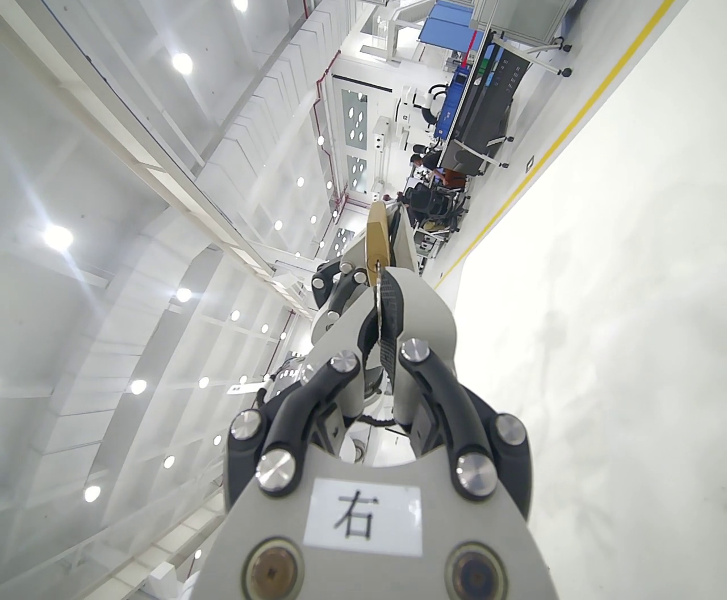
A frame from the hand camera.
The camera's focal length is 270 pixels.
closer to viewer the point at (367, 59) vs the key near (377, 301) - the key near (377, 301)
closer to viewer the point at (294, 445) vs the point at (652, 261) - the point at (294, 445)
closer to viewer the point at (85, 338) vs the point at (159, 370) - the point at (85, 338)
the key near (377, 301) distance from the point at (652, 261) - 0.7 feet
